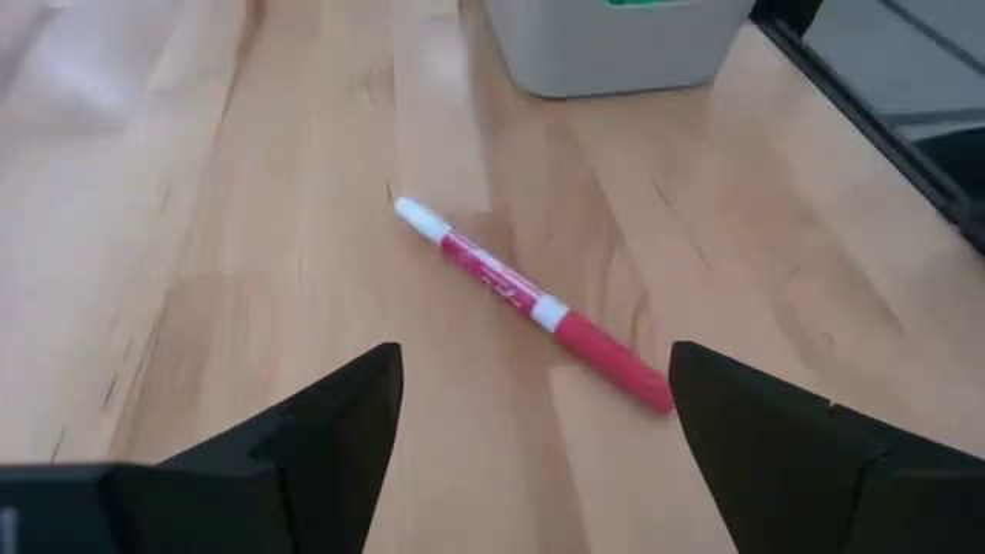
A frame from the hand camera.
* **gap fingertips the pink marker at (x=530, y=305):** 7.5 centimeters
